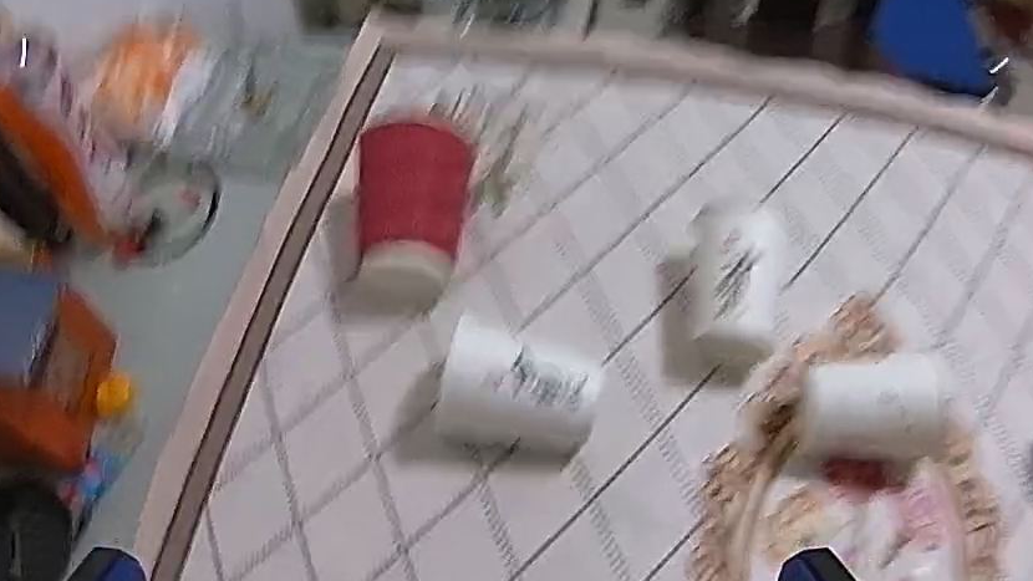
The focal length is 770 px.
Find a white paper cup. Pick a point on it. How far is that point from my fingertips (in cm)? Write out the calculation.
Where the fingertips would meet: at (454, 528), depth ≈ 13.1 cm
White paper cup: at (509, 387), depth ≈ 42.4 cm
Forward = object depth - fingertip depth = 42.4 - 13.1 = 29.3 cm
Right of the fingertips ≈ 3.0 cm
Down from the fingertips ≈ -0.2 cm
Straight-line distance = √(forward² + right² + down²) = √(29.3² + 3.0² + (-0.2)²) = 29.5 cm
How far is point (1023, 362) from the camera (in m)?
0.452
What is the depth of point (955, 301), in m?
0.484
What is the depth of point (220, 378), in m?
0.513
